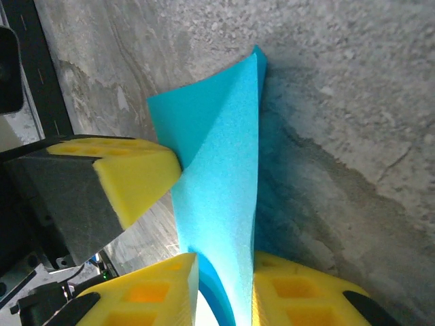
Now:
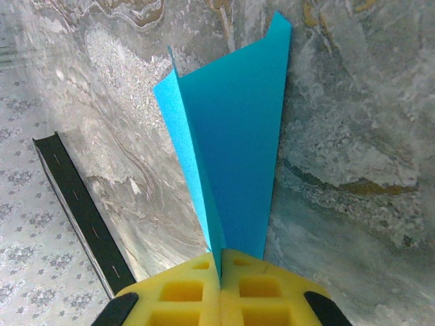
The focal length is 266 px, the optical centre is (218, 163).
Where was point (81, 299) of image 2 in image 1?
hidden
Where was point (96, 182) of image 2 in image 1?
[70, 71]
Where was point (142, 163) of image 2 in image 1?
[144, 74]
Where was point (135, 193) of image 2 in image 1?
[120, 107]
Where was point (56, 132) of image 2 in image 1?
out of view
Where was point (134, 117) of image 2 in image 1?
[156, 2]
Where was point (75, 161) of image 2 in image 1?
[47, 34]
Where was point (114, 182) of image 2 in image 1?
[94, 81]
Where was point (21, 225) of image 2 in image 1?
out of view
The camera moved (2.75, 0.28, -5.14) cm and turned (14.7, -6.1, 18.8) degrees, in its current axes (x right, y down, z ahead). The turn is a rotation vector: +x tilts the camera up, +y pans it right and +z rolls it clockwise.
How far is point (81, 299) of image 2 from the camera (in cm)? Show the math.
In image 1: hidden, so can't triangulate
Depth ~ 66.8 cm
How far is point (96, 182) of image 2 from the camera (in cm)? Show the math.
In image 1: (70, 71)
Lens distortion: small
Corrected for the turn = (70, 71) rotated by (-14.7, 6.1, -18.8) degrees = (100, 187)
Shift in y = 187 - 182 = 5 px, too small to triangulate
Depth ~ 40.0 cm
